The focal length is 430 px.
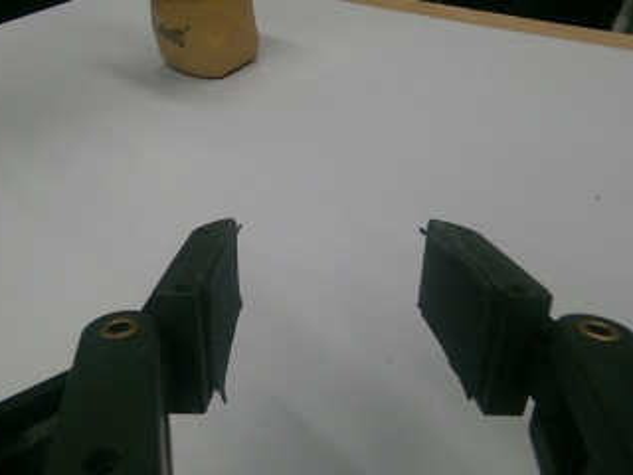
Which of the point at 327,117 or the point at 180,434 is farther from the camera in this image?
the point at 327,117

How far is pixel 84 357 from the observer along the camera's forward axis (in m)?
0.060

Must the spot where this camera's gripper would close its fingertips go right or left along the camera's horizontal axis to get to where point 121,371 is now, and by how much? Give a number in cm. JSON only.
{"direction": "left", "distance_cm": 3.0}

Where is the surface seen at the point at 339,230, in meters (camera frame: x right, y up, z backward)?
(0.011, 0.003, -0.207)

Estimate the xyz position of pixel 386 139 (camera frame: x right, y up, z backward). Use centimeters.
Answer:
(4.1, 5.8, -25.9)

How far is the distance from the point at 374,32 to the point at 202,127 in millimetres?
194

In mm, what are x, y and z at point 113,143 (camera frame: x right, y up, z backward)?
(-132, 61, -271)

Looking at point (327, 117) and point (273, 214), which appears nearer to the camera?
point (273, 214)

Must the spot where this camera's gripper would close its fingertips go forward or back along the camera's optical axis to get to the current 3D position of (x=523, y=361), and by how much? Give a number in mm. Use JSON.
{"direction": "back", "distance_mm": 37}

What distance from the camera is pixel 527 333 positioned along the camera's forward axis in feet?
0.244

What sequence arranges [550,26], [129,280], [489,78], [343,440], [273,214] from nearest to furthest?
1. [343,440]
2. [129,280]
3. [273,214]
4. [489,78]
5. [550,26]

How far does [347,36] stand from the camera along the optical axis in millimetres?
376

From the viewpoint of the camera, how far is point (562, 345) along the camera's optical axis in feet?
0.221

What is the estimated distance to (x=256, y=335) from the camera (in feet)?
0.549

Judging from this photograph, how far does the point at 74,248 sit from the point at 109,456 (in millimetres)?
187

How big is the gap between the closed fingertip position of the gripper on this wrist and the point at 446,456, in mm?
75

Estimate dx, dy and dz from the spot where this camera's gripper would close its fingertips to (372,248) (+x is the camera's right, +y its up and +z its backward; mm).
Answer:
(22, 2, -85)

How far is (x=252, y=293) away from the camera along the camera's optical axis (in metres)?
0.182

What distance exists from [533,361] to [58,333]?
173 mm

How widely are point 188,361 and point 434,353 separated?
110 millimetres

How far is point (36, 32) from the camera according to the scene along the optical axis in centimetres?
42.4

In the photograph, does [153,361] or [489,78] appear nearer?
[153,361]

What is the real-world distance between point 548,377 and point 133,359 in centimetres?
6.5

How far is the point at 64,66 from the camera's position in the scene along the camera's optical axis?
14.30 inches

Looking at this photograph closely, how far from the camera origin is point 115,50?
1.253ft

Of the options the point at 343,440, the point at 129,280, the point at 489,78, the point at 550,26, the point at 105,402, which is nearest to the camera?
the point at 105,402

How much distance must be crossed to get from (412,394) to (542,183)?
13.9 centimetres
